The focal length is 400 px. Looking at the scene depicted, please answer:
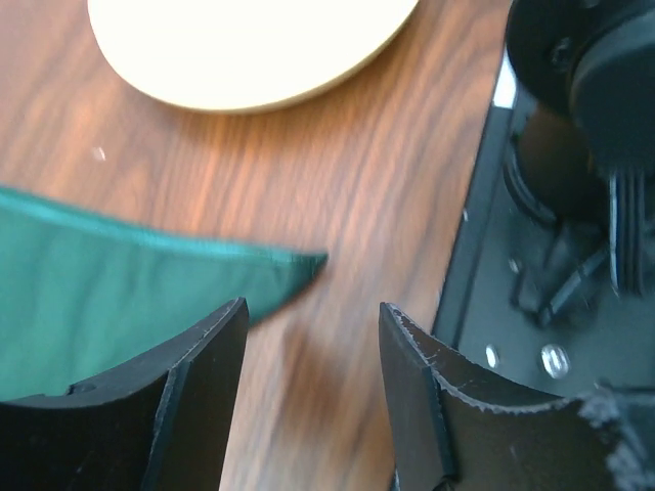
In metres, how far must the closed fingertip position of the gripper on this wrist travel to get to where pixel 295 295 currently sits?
0.04

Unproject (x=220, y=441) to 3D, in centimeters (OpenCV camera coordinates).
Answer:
(-3.3, 5.6, 11.5)

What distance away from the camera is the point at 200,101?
0.20m

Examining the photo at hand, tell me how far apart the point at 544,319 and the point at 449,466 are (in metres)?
0.12

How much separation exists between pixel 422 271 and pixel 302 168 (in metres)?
0.08

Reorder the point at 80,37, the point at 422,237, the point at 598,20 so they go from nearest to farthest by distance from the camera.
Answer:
1. the point at 598,20
2. the point at 422,237
3. the point at 80,37

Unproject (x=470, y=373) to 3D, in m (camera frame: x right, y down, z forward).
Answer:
(0.029, 0.027, 0.085)

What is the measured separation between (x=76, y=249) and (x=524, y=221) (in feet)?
0.74

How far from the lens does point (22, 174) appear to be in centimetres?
23.7

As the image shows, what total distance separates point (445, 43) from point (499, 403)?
209mm

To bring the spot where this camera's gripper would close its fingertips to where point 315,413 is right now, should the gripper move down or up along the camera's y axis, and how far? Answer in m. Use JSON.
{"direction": "down", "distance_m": 0.047}

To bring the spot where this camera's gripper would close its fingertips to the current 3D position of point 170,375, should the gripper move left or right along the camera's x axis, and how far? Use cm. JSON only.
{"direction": "left", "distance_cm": 2.6}

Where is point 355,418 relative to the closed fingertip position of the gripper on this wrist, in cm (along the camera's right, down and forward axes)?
(1.7, 4.8, 2.1)

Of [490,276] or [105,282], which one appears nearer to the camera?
[490,276]

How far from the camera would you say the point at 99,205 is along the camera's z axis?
0.22m

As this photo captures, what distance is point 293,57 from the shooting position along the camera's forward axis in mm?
213

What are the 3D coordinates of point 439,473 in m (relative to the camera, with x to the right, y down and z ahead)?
(0.019, 0.040, 0.070)

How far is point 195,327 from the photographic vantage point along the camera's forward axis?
11.5 centimetres

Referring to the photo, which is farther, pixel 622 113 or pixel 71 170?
pixel 71 170

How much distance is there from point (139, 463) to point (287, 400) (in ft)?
0.38

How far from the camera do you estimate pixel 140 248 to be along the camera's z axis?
20.7 cm

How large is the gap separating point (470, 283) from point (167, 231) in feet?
0.50

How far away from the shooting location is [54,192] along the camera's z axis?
0.23 metres

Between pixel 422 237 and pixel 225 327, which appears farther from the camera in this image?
pixel 422 237

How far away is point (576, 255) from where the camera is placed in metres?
0.16

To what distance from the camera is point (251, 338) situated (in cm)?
18.6

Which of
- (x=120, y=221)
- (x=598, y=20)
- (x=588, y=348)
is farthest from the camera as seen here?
(x=120, y=221)
